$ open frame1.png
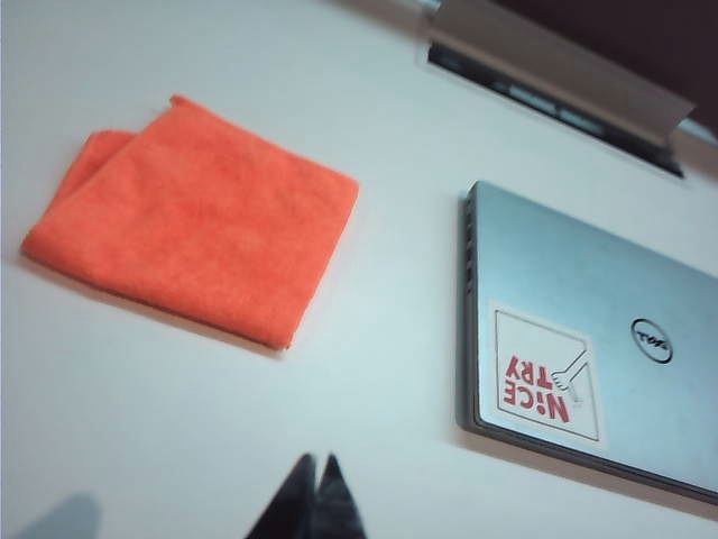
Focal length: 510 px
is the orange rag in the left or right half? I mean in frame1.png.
Left
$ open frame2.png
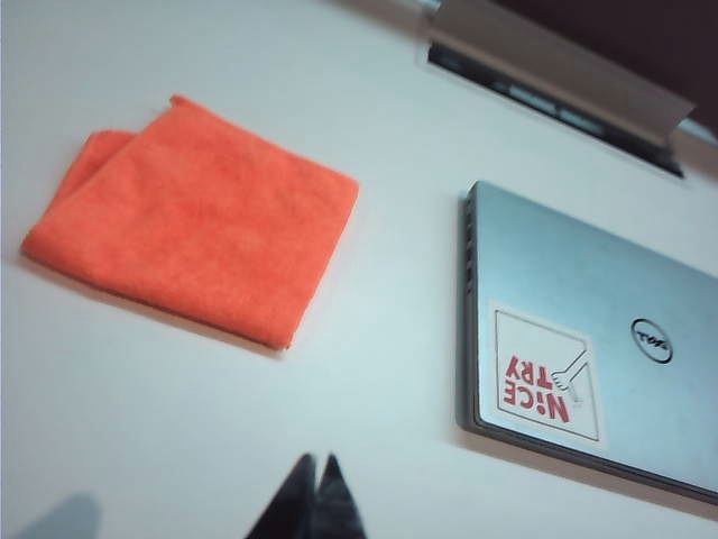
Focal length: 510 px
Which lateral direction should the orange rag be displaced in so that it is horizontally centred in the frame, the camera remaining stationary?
Right
